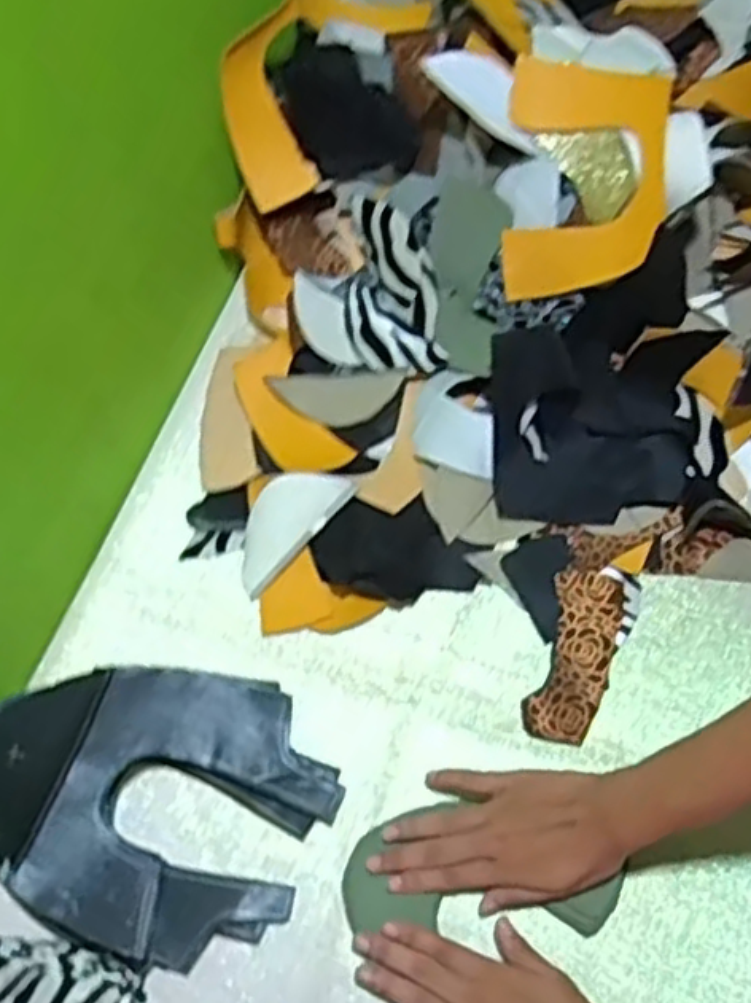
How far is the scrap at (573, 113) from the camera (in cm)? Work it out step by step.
Edge pixels: (568, 62), (553, 298)
Real size ≈ 16.8 cm
Size in the image = √((568 − 553)² + (298 − 62)²) = 236 px
Focal length ≈ 960 px
Depth = focal length × real size / size in the image = 960 × 16.8 / 236 = 68.3 cm
